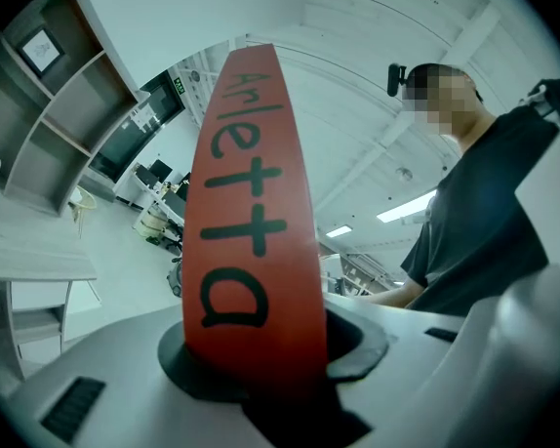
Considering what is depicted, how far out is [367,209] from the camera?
276.6 cm

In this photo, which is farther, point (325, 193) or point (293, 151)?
point (325, 193)

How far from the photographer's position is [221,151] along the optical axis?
0.077 meters

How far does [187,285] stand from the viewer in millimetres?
61

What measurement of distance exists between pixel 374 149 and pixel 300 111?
1.127 m

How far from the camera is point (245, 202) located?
69 mm

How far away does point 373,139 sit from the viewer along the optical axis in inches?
61.17

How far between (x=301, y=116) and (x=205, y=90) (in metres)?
1.908

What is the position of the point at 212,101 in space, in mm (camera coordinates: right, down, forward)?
(-53, -97, 90)

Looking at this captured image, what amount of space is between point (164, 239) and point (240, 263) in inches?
145.55

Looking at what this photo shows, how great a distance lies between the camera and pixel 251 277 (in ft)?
0.201

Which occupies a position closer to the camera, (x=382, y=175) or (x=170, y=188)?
(x=382, y=175)

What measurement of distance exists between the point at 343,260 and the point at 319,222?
4.957ft

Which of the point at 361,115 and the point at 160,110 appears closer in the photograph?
the point at 361,115

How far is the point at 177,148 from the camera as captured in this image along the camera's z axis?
3024mm

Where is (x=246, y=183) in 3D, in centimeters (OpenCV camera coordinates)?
(-1.7, -2.0, 7.1)

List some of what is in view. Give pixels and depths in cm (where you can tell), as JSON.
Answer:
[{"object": "desk", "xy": [13, 254]}, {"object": "person", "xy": [481, 215]}, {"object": "red book", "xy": [252, 215], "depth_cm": 6.7}]

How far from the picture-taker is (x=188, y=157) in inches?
137.78
